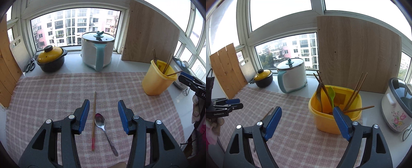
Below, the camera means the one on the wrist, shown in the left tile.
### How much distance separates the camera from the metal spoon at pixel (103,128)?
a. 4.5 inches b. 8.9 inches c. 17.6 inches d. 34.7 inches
b.

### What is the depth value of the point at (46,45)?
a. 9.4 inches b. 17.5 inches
b.

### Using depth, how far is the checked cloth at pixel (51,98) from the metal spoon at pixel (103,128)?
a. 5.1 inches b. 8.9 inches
b.

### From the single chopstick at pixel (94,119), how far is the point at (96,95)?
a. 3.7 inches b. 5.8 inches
a.

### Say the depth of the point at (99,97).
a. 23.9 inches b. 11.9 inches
b.

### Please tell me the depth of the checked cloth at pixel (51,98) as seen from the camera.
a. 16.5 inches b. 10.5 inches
b.

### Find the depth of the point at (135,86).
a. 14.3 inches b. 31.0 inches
a.

